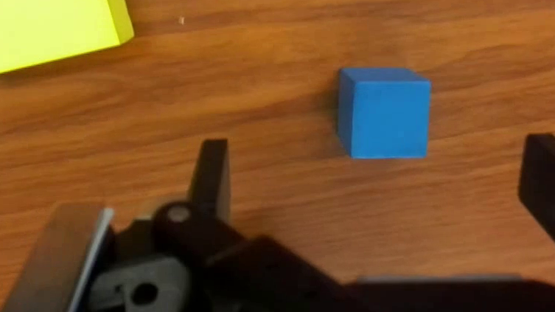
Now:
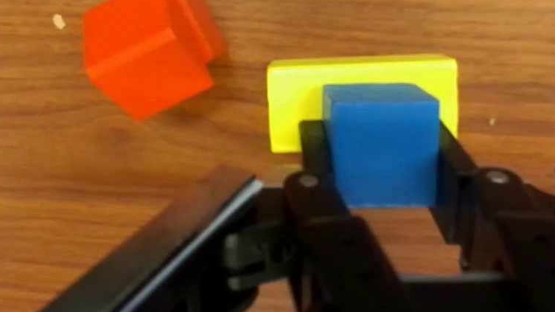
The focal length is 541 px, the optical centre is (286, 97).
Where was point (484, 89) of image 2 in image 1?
out of view
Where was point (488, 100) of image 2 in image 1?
[173, 1]
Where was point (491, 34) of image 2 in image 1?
out of view
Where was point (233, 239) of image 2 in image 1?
on the gripper
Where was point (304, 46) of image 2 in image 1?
out of view
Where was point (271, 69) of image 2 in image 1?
out of view
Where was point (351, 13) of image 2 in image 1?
out of view
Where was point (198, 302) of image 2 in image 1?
on the gripper
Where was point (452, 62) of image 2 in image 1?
out of view
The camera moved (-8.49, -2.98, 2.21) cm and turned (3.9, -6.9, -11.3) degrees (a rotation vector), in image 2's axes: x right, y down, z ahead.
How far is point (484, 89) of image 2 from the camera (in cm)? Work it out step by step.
In image 1: out of view, so can't triangulate
Depth ≈ 19.7 cm
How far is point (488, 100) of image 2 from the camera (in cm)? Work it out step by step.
In image 1: (173, 1)
Lens distortion: small
Corrected for the turn = (173, 1) rotated by (-3.9, 6.9, 11.3) degrees = (257, 26)
Disparity in x = 257 − 488 = -231 px
Pixels from centre = 257 − 286 = -29 px
Depth = (focal length × move right − pixels from centre × move ahead) ÷ disparity = (541 × (-8.49) − (-29) × 2.21) ÷ (-231) = (-4593.09 − (-64.09)) ÷ (-231) = -4529 ÷ (-231) = 19.6 cm
